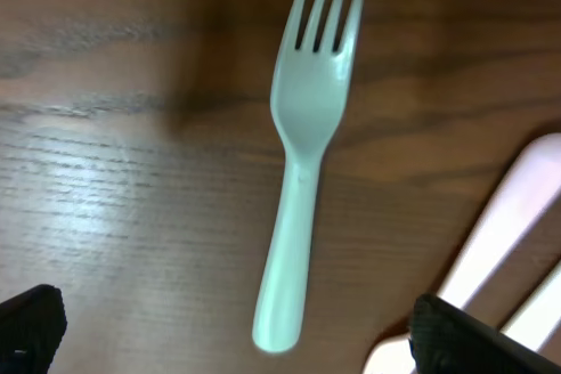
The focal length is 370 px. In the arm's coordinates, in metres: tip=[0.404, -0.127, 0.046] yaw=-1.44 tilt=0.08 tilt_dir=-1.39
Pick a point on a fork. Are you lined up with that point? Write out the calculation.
Fork: at (311, 76)
Where the gripper would land: (223, 210)
Offset right in the image ~ 0.030 m
Offset up in the image ~ 0.053 m
Image right, in the arm's axes = (cos(yaw), sin(yaw)) = (cos(-1.44), sin(-1.44)) = (0.130, -0.991)
Image up, in the arm's axes = (-sin(yaw), cos(yaw)) = (0.991, 0.130)
Move = offset right * image right + offset up * image up = 0.030 * (0.130, -0.991) + 0.053 * (0.991, 0.130) = (0.056, -0.023) m
Target = tip + move = (0.404, -0.127) + (0.056, -0.023) = (0.460, -0.150) m
Length of the move = sqrt(0.056**2 + (-0.023)**2) = 0.061 m
Lined up (within 0.02 m)? 0.061 >= 0.02, so no
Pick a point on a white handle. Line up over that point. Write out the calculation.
White handle: at (281, 299)
Where the gripper would land: (223, 210)
Offset right in the image ~ 0.025 m
Offset up in the image ~ -0.043 m
Image right, in the arm's axes = (cos(yaw), sin(yaw)) = (cos(-1.44), sin(-1.44)) = (0.130, -0.991)
Image up, in the arm's axes = (-sin(yaw), cos(yaw)) = (0.991, 0.130)
Move = offset right * image right + offset up * image up = 0.025 * (0.130, -0.991) + (-0.043) * (0.991, 0.130) = (-0.039, -0.030) m
Target = tip + move = (0.404, -0.127) + (-0.039, -0.030) = (0.365, -0.157) m
Length of the move = sqrt((-0.039)**2 + (-0.030)**2) = 0.049 m
Lined up before moving (within 0.02 m)? 0.049 >= 0.02, so no
